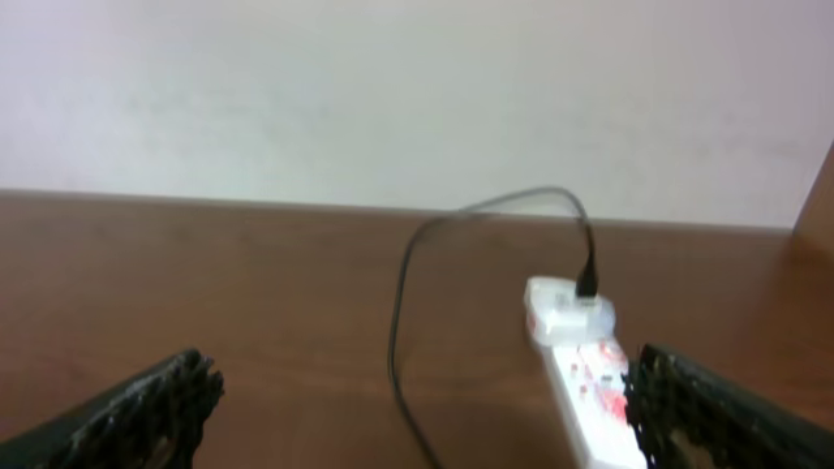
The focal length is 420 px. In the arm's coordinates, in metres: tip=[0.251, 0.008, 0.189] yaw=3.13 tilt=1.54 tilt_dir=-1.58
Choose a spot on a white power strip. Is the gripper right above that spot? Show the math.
White power strip: at (568, 319)
Spot straight below the gripper: below the picture
Offset right in the picture ≈ 0.129 m
Offset up in the picture ≈ 0.213 m
Picture right, in the arm's axes = (cos(yaw), sin(yaw)) = (cos(3.13), sin(3.13)) = (-1.000, 0.012)
Picture up, in the arm's axes = (-sin(yaw), cos(yaw)) = (-0.012, -1.000)
Move = offset right × picture right + offset up × picture up = 0.129 × (-1.000, 0.012) + 0.213 × (-0.012, -1.000) = (-0.132, -0.211) m
New position = tip + move = (0.251, 0.008) + (-0.132, -0.211) = (0.119, -0.203) m
Distance to move = √((-0.132)² + (-0.211)²) = 0.249 m
Lined up (within 0.02 m)? 0.249 ≥ 0.02, so no
